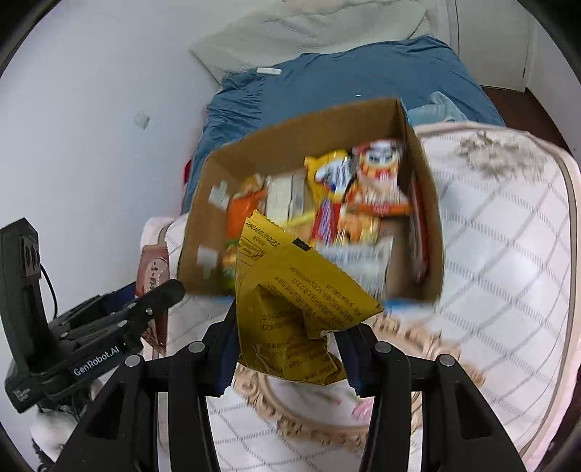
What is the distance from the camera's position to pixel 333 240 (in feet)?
0.852

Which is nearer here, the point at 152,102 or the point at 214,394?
the point at 214,394

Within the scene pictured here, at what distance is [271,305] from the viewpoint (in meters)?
0.094

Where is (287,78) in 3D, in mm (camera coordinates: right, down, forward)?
(-1, -914, 968)

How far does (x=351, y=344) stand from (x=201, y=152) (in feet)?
3.671

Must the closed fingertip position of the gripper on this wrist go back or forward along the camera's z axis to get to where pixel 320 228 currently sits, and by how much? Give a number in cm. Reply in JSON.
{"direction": "forward", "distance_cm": 14.0}

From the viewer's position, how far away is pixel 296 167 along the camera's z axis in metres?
0.370

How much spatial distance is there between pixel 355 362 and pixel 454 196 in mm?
259

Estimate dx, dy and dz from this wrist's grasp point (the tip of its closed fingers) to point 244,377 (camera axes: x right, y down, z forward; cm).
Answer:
(-6.9, 16.9, 17.5)

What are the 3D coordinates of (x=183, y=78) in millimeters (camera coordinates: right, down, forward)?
(-609, -981, 921)

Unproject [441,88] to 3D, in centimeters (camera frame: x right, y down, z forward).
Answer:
(64.8, -66.9, 59.2)

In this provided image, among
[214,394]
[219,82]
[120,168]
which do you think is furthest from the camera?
[219,82]

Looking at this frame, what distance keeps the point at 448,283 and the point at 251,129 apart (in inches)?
40.02

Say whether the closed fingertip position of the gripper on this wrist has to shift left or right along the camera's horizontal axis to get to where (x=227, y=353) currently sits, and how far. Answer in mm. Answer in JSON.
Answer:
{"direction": "left", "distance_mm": 25}

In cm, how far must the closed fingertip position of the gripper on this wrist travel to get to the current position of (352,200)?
17.1

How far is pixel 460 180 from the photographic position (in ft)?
0.710

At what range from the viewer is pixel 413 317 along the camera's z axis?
23.9cm

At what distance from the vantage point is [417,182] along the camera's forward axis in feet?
0.674

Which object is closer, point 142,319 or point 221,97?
point 142,319

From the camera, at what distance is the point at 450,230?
0.220 meters

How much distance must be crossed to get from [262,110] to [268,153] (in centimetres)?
82.6

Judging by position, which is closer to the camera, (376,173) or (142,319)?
(142,319)

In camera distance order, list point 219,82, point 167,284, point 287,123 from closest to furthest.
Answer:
point 167,284, point 287,123, point 219,82

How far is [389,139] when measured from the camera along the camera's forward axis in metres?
0.273

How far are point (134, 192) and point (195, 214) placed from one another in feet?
2.110

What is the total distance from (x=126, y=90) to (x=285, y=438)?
1261 mm

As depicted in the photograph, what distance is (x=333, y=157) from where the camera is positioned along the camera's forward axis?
305 millimetres
